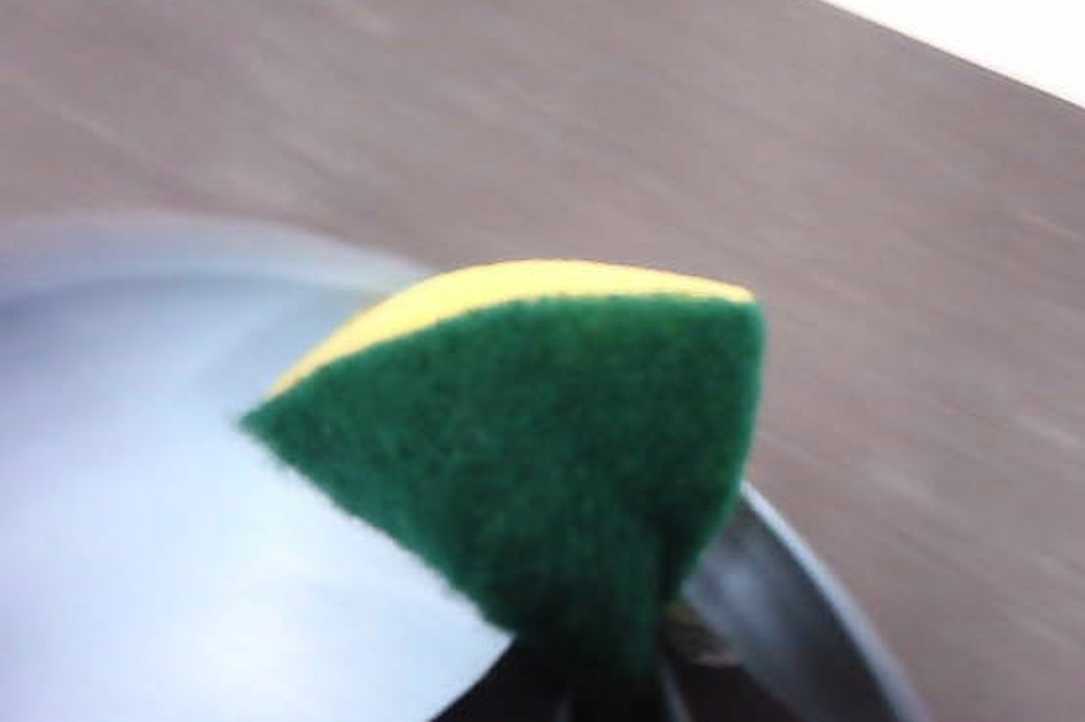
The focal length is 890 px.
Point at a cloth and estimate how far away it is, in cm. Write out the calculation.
Position in the image: (549, 462)
Edge pixels: (432, 568), (592, 262)
Size in the image = √((592 - 432)² + (568 - 262)²) = 345 px
Physical size ≈ 3.8 cm
Distance = focal length · physical size / size in the image = 890 · 3.8 / 345 = 9.8 cm
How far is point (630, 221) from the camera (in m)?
0.458
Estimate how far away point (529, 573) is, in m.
0.095
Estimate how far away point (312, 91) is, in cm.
46.7
